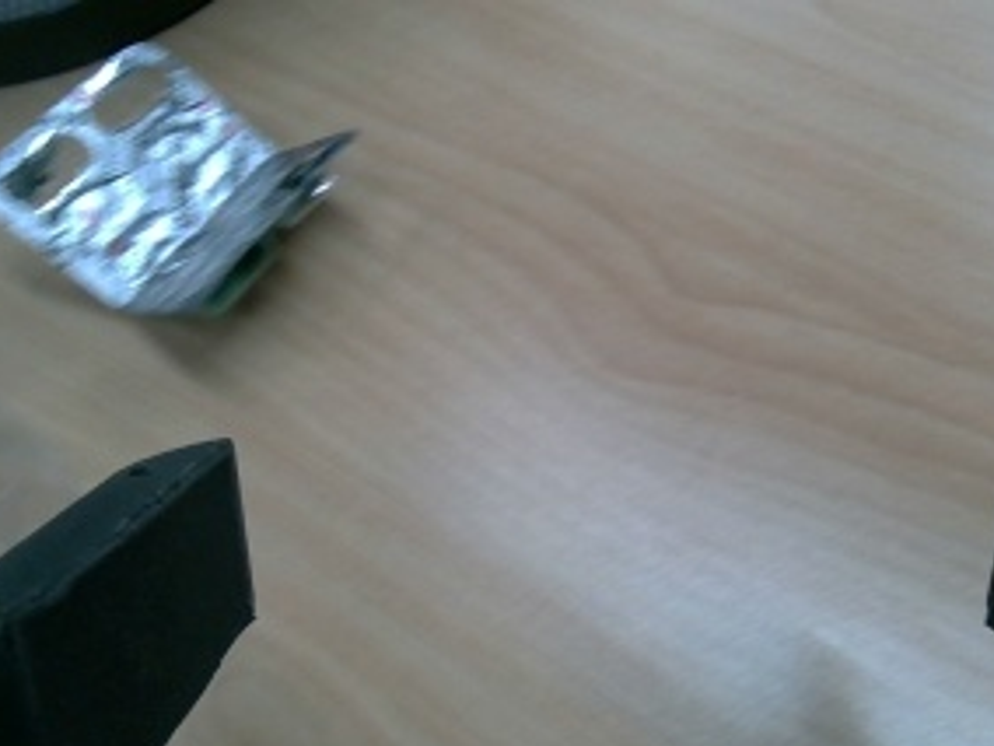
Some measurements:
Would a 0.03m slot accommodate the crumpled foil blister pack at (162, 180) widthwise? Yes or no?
No

